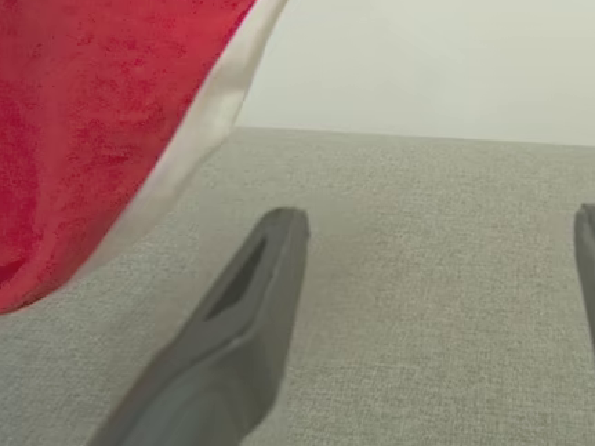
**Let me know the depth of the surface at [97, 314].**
around 13.7 inches

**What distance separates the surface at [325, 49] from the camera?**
around 25.4 inches

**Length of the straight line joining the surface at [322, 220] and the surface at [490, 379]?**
around 6.6 inches

